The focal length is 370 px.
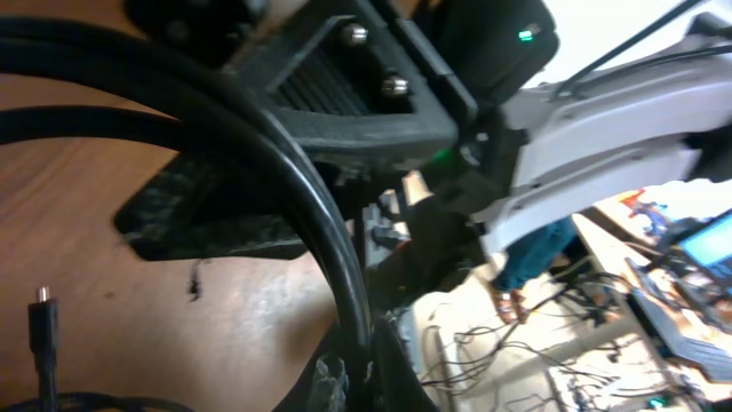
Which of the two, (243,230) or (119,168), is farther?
(119,168)

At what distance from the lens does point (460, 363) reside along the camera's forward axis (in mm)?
1708

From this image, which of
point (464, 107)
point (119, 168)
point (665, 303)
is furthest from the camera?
point (665, 303)

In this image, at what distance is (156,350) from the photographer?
283 millimetres

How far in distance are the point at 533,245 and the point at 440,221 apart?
7.788ft

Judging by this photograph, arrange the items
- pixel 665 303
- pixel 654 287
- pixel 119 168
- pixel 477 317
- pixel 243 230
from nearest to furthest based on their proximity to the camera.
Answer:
pixel 243 230 → pixel 119 168 → pixel 665 303 → pixel 654 287 → pixel 477 317

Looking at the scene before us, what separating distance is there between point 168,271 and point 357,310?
0.305m

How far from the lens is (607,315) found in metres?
2.612

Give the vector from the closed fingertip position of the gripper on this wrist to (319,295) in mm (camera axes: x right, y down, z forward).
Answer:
(-52, 65, 319)

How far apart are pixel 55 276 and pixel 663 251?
5.773ft

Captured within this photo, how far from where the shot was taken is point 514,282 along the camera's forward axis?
2594 millimetres

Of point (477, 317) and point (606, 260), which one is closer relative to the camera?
point (606, 260)

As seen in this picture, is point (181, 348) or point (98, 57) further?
point (181, 348)

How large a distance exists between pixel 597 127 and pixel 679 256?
1439mm

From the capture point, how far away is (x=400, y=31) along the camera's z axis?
0.139 metres

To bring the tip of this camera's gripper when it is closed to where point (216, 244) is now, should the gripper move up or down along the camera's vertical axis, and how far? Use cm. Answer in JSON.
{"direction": "up", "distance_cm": 2.2}

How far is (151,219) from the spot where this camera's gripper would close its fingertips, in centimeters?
6.5

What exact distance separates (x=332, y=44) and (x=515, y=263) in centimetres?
270.8

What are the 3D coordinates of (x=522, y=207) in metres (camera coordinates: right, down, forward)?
(0.142, 0.001, 0.340)

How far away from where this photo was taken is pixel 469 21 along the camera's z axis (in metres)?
0.190

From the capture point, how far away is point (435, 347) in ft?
5.646

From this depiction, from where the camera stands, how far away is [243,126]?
0.067m

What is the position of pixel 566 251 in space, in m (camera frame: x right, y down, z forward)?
(1.487, 0.331, 2.759)

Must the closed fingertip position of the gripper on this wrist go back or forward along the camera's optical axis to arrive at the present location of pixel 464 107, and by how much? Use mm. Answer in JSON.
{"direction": "forward", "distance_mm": 49}

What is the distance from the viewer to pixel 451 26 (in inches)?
7.60

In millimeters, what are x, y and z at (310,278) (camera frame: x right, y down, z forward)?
(-65, 81, 422)

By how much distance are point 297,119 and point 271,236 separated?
55 mm
